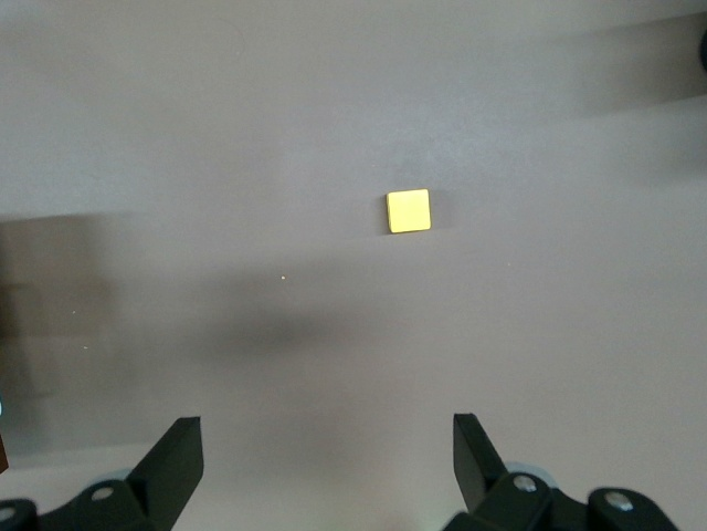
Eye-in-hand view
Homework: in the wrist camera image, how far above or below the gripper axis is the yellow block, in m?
0.090 m up
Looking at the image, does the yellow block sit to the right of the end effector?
Yes
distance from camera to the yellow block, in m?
About 0.528 m
